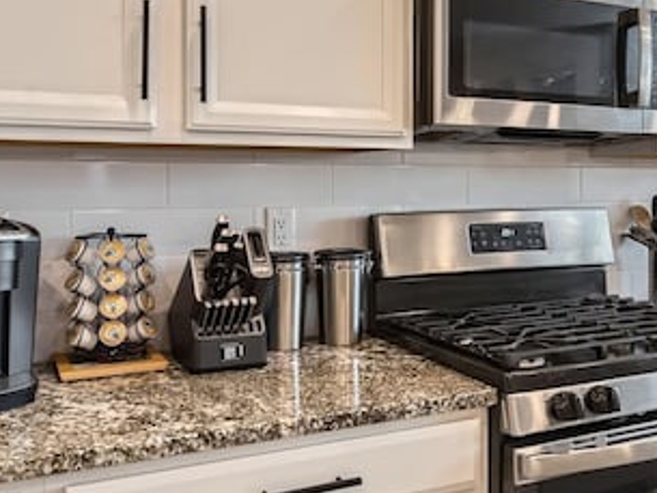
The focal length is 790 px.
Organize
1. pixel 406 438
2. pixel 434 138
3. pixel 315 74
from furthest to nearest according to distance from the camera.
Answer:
pixel 434 138 > pixel 315 74 > pixel 406 438

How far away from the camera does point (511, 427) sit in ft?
4.78

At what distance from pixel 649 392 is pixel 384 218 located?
2.59 feet

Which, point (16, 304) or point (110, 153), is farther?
point (110, 153)

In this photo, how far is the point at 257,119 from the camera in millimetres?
1636

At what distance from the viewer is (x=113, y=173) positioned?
72.8 inches

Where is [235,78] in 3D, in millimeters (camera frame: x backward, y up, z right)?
(-1624, 344, -186)

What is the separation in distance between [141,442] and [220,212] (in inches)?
30.4

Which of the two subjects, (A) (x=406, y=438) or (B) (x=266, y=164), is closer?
(A) (x=406, y=438)

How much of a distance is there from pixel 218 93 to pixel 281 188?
429 millimetres

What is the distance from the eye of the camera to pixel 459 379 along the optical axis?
61.1 inches

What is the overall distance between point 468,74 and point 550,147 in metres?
0.61

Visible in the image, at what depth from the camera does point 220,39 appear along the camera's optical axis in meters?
1.61

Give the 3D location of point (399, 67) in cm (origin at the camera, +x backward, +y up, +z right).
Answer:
(-176, 41, 16)

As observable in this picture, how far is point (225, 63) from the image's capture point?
1613 mm

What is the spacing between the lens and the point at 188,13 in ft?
5.17

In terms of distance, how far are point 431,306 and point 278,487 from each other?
841 millimetres

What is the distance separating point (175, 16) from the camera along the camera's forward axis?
1.58 m

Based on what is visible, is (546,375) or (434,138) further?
(434,138)

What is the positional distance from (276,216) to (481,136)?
1.87ft

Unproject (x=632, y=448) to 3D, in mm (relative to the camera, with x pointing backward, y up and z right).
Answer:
(-1536, -403, 605)

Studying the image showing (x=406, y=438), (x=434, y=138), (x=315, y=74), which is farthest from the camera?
(x=434, y=138)

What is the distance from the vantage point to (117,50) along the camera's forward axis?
1542 millimetres
